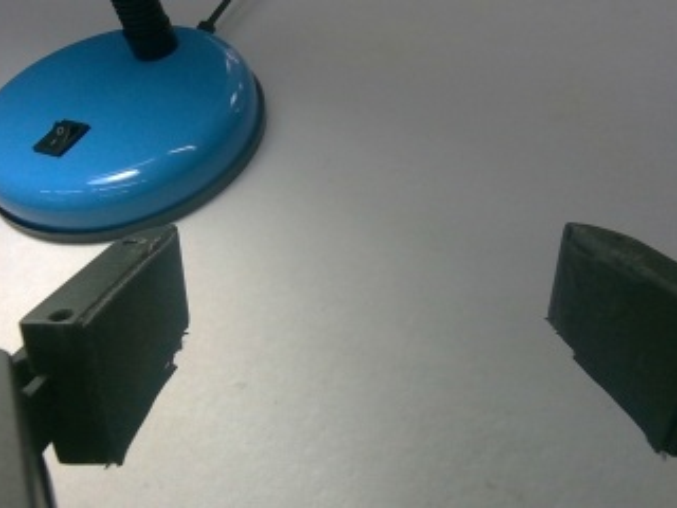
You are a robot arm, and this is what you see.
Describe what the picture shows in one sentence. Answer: A wrist camera view of two dark gripper fingers held apart over a plain grey surface, with the round blue base of what looks like a desk lamp at the upper left.
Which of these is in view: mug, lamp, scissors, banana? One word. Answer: Lamp
Checking: how far is the small black rocker switch seen at column 60, row 134 from my camera right now? Tell me briefly. Answer: Maybe 203 mm.
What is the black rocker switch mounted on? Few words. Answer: The round blue base
How far is the spot at pixel column 324, row 60 from the small black rocker switch seen at column 60, row 134? Tell me briefly. Answer: I'd say 143 mm.
